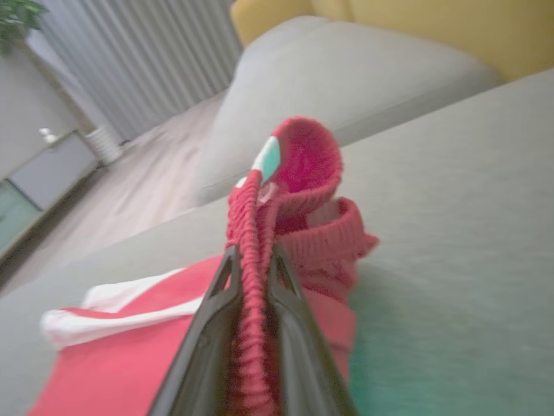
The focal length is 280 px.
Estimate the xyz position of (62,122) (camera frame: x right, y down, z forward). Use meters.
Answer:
(-2.218, -0.891, 2.796)

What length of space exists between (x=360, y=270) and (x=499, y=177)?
4.48 inches

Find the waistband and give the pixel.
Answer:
(251, 214)

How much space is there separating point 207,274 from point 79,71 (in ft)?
13.758

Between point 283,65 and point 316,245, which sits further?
point 283,65

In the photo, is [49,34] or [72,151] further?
[49,34]

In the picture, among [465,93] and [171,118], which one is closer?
[465,93]

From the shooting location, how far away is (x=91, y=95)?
3425 millimetres

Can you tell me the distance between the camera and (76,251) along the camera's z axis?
4.882 ft

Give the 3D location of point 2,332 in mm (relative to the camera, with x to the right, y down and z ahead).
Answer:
(-365, 164, 325)

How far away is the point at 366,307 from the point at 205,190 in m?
0.430

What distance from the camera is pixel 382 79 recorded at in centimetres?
50.1

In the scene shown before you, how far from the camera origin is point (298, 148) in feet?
0.475

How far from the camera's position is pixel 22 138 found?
2326 millimetres

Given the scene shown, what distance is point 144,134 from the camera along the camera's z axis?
11.719 ft

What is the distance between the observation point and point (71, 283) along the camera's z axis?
0.349 m

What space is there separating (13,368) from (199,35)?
141.57 inches

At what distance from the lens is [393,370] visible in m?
0.130
